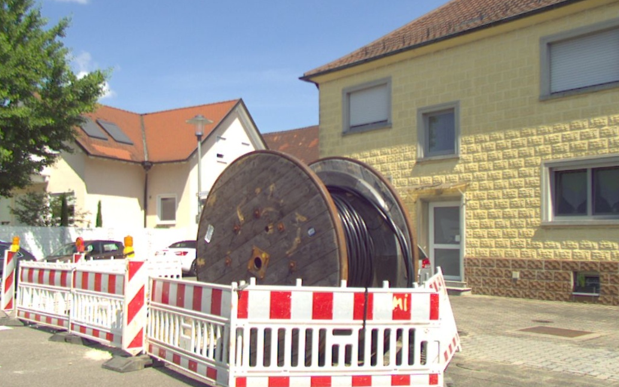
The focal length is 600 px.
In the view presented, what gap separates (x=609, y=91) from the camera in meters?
13.9

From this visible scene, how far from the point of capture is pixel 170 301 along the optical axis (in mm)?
6455

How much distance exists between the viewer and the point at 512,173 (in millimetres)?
15327

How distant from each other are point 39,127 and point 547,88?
14.1 meters

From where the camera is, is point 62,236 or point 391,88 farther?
point 62,236

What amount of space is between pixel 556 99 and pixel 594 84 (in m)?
0.79

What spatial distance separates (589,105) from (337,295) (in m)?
10.8

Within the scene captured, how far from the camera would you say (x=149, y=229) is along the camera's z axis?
28.6 m

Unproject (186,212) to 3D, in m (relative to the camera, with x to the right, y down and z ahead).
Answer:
(-5.85, 0.87, 27.74)

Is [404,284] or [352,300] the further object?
[404,284]

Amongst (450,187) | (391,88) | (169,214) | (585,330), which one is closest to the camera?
(585,330)

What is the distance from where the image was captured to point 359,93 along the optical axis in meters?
19.0

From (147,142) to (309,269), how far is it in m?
26.1

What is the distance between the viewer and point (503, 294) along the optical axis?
1528cm

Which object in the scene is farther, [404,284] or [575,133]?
[575,133]

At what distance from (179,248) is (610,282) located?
50.7 ft

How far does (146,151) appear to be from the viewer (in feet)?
96.1

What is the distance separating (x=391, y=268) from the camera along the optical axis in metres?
6.82

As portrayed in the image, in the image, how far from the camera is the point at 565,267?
1429cm

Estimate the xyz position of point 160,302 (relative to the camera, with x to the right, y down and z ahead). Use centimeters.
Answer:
(-172, 122, 668)

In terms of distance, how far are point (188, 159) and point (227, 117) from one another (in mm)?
4557

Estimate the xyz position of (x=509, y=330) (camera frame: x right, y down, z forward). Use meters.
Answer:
(3.08, 2.09, 9.72)

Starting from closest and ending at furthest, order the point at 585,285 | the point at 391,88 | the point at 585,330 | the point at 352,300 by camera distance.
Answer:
the point at 352,300
the point at 585,330
the point at 585,285
the point at 391,88
